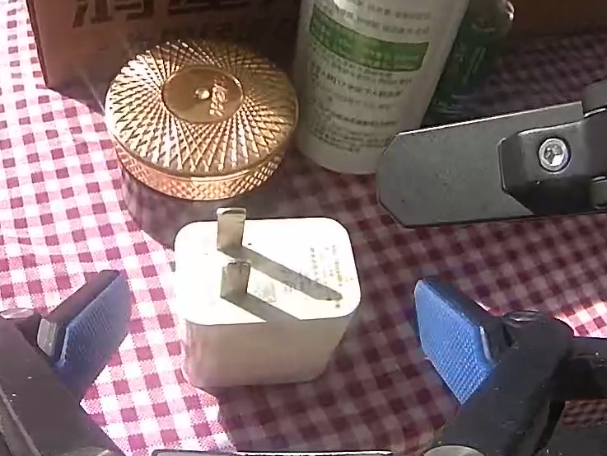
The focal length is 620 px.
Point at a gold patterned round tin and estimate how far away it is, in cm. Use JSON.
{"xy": [201, 115], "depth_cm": 17.0}
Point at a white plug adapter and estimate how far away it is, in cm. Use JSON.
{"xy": [267, 305], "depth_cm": 13.2}
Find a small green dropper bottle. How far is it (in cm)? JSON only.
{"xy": [485, 33], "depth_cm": 20.1}
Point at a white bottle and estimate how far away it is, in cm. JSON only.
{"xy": [386, 8], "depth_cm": 16.0}
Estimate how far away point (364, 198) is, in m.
0.208
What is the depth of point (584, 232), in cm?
20.7
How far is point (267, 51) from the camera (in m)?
0.241
